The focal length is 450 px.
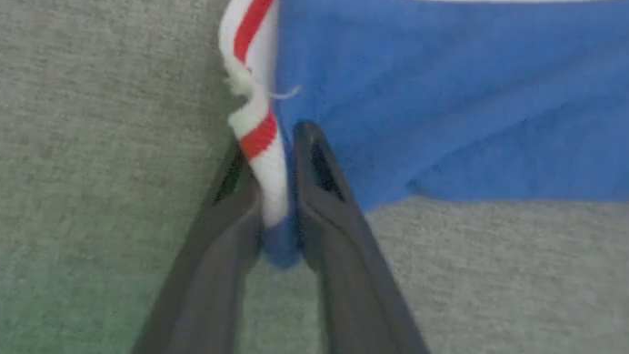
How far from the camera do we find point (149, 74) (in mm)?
91

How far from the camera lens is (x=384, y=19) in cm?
10.6

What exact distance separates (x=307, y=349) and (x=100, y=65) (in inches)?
3.00

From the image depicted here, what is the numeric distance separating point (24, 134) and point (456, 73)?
99mm

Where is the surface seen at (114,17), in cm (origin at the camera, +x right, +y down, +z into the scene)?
(-4.3, -3.4, 8.9)

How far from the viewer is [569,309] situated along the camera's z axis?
11.8 cm

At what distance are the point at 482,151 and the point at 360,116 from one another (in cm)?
3.2

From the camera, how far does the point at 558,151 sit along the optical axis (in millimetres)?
120

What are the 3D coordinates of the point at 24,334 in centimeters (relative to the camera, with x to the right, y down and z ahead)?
(-5.9, 3.2, 8.9)

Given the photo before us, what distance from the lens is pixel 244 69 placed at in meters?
0.093

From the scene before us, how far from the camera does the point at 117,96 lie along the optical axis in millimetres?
90

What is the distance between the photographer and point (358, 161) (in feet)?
0.352

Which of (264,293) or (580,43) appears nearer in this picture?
(264,293)

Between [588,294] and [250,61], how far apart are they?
0.099m

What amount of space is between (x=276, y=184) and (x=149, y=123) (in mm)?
30

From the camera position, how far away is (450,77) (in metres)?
0.112

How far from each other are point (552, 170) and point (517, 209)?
0.045 feet

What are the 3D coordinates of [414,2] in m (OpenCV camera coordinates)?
(0.025, -0.043, 0.110)

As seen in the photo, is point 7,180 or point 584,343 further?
point 584,343

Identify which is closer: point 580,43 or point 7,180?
point 7,180

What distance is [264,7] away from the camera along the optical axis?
9.8cm
